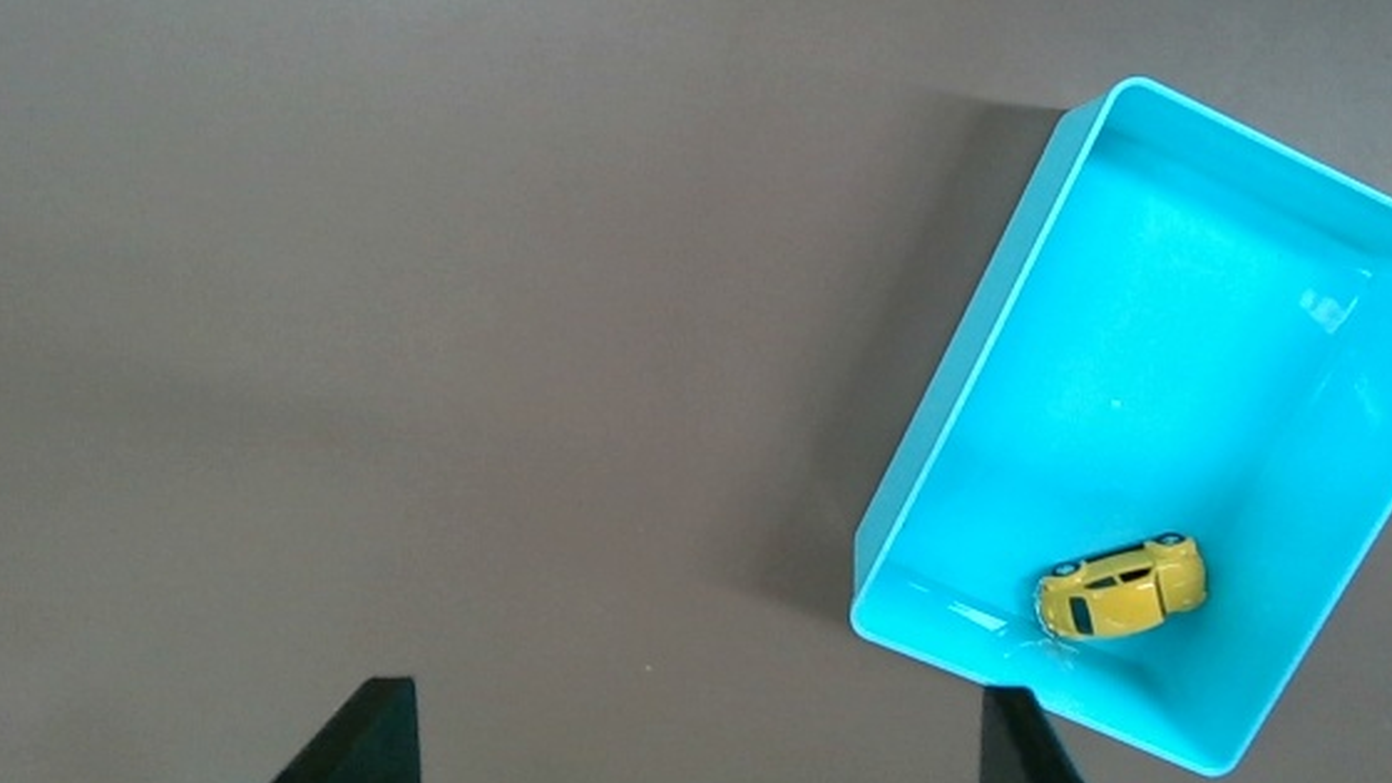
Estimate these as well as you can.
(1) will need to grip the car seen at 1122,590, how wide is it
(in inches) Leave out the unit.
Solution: 2.0
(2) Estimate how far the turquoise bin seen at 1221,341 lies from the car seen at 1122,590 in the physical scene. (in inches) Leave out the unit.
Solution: 6.5
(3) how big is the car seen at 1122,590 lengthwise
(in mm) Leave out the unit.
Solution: 106
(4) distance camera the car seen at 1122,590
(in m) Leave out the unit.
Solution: 0.594
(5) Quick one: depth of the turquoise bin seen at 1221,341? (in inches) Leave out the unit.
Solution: 23.4
